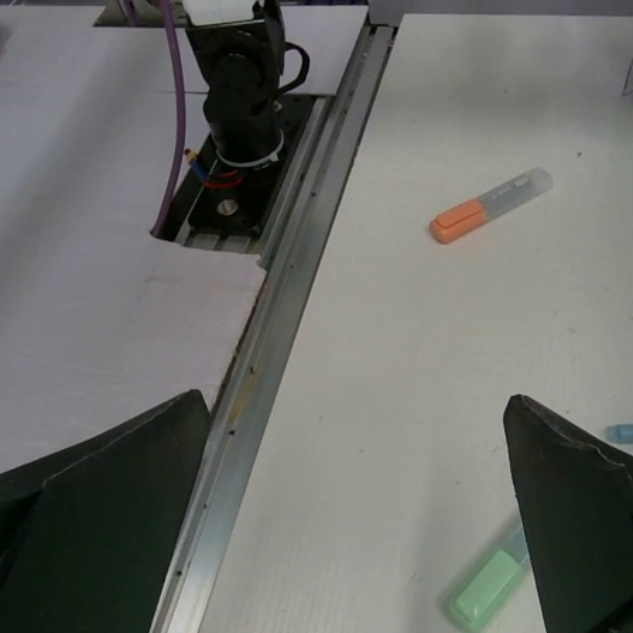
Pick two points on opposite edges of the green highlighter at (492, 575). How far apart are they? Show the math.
True span ≈ 2.4 cm
Opposite edges: (479, 563), (512, 594)
Apparent span = √((512 - 479)² + (594 - 563)²) = 45 px
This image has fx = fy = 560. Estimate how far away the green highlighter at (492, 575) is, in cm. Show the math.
Depth = focal length × true span / apparent span = 560 × 2.4 / 45 = 29.9 cm
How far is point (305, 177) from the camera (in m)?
0.53
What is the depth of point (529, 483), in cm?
12.9
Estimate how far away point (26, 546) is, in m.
0.07
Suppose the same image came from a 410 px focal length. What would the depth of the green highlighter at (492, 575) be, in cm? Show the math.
Depth = focal length × true span / apparent span = 410 × 2.4 / 45 = 21.9 cm
